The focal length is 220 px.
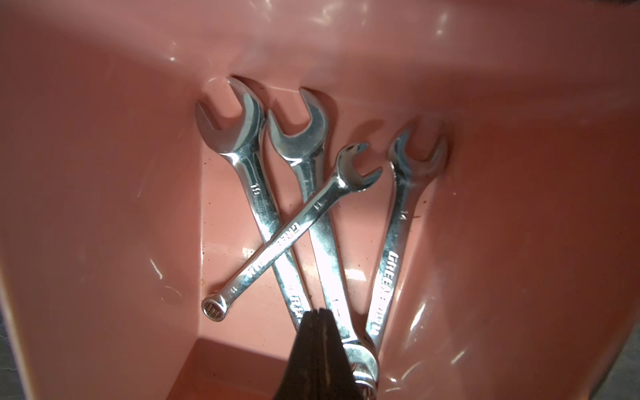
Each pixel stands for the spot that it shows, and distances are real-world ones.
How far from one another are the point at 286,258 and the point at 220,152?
0.231 feet

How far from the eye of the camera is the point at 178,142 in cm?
12.1

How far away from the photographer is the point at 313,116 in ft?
0.38

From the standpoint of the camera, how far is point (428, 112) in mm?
113

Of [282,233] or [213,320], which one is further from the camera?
[213,320]

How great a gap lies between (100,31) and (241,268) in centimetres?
12.3

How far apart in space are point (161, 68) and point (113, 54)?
19 millimetres

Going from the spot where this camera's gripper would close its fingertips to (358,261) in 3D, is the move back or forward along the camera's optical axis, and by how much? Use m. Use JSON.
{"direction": "forward", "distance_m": 0.046}

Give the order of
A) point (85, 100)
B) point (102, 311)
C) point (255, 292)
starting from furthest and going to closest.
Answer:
point (255, 292)
point (102, 311)
point (85, 100)

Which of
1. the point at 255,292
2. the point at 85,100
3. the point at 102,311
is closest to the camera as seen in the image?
the point at 85,100

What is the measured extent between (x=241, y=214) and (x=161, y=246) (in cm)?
4.6

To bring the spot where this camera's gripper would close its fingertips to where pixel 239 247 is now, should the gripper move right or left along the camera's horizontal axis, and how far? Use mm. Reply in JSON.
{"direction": "left", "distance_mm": 51}

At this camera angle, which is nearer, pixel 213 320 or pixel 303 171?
pixel 303 171

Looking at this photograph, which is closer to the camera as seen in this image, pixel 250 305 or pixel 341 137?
pixel 341 137

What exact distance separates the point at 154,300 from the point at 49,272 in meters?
0.06

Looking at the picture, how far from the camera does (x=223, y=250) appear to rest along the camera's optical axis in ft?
0.49

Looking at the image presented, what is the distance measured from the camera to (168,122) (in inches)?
4.38

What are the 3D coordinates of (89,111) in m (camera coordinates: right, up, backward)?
(-0.078, 0.027, -0.077)

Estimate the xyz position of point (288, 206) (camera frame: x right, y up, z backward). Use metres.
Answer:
(-0.017, -0.006, -0.138)

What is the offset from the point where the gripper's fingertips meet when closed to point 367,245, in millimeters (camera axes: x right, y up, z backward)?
(31, 23, -42)

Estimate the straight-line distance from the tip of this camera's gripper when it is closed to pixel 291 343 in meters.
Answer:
0.09

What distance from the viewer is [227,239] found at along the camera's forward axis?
5.81 inches

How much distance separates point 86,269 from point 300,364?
9.4 cm

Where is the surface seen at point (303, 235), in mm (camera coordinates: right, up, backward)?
(-8, -23, -141)

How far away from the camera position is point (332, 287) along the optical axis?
0.477 ft

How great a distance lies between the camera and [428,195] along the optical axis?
127mm

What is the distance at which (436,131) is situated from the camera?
0.12m
